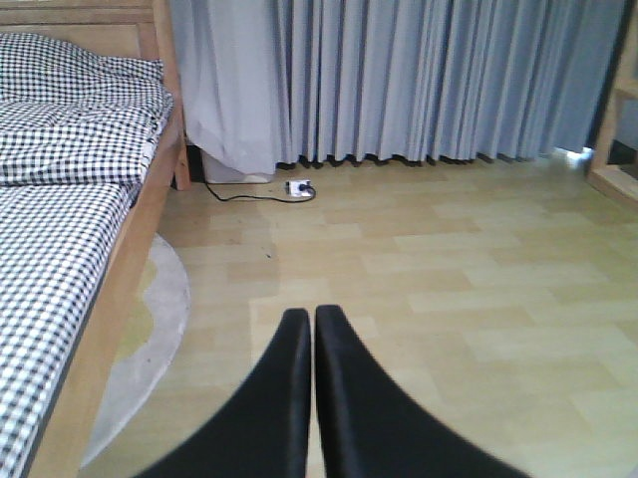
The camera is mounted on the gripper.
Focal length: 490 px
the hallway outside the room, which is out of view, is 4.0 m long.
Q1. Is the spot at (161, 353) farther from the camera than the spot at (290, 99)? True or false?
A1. false

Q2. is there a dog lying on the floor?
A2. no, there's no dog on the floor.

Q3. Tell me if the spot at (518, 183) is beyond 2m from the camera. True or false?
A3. true

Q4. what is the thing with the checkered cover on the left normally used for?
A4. it's normally used for sleeping or resting on.

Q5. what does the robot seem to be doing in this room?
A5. moving around a bedroom

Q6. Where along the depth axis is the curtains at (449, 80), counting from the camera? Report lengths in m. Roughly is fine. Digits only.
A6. 2.4

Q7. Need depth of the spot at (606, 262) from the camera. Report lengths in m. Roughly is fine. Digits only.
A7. 1.8

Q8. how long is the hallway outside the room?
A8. the hallway is 4.0 m long.

